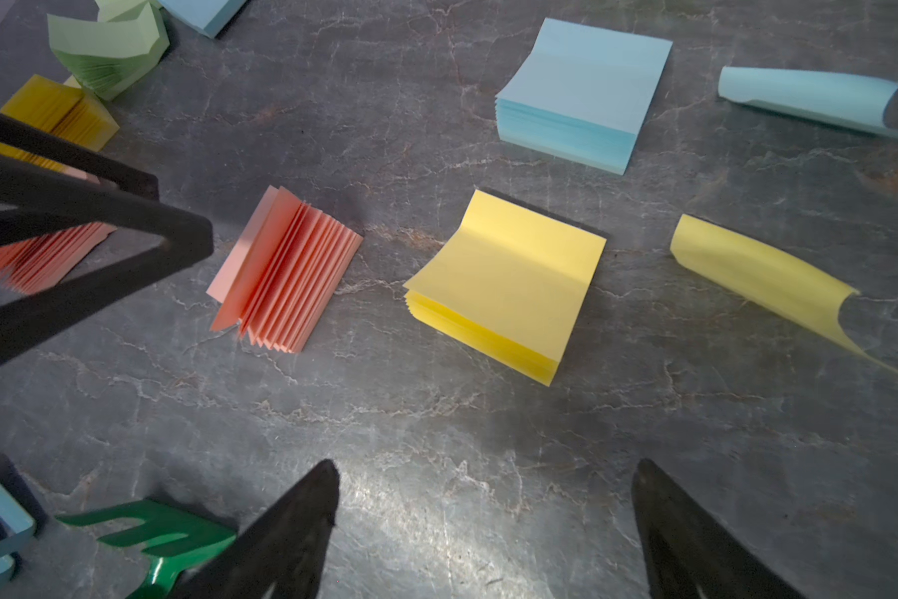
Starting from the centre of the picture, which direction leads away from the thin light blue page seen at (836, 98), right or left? left
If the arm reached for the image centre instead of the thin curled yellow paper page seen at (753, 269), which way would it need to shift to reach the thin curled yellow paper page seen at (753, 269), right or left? right
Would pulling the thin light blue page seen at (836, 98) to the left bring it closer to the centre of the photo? yes
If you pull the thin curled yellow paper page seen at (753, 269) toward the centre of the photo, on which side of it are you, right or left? left
